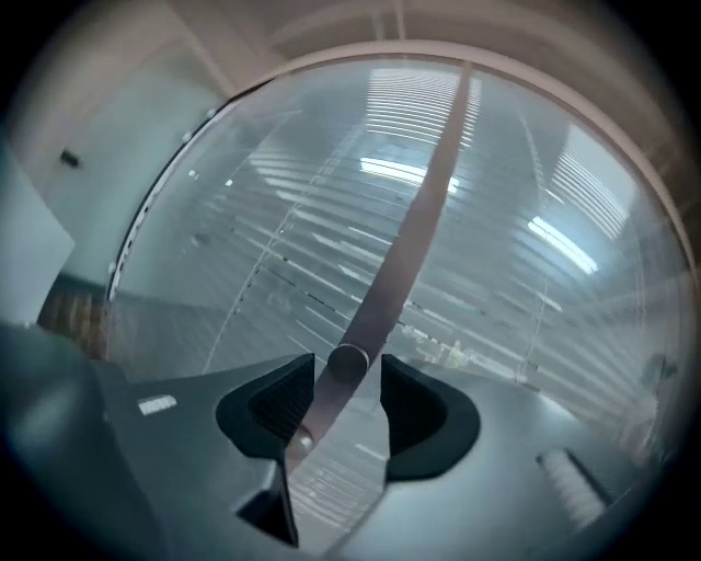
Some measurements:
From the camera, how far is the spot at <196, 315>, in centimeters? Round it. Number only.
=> 26
